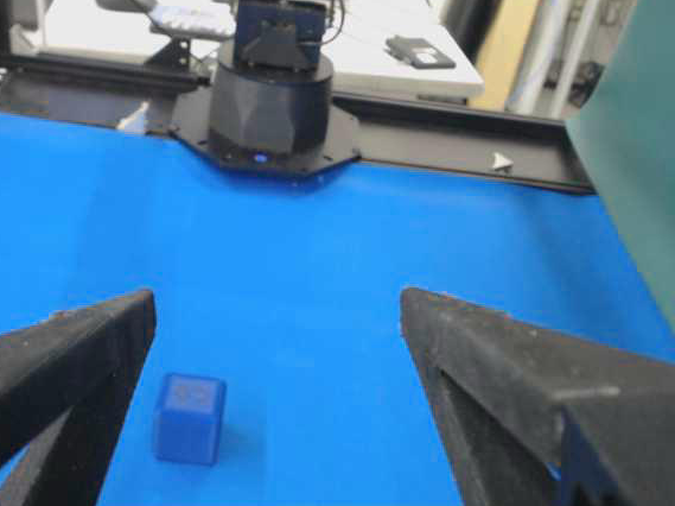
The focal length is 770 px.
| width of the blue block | 38 mm |
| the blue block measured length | 55 mm |
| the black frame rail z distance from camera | 869 mm |
